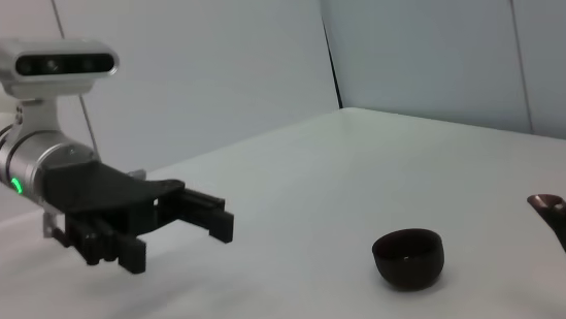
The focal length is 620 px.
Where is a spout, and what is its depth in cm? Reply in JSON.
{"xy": [553, 208], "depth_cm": 29.9}
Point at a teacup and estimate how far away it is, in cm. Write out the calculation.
Pixel: (409, 255)
Opposite edges: (375, 263), (443, 256)
Span in pixels = √((443 - 375)² + (263 - 256)²) = 68 px
Real span ≈ 4.9 cm
Distance = focal length · real span / span in pixels = 620 · 4.9 / 68 = 44.7 cm
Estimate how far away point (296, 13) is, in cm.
101.1
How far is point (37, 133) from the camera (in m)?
0.49
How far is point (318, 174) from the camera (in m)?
0.75
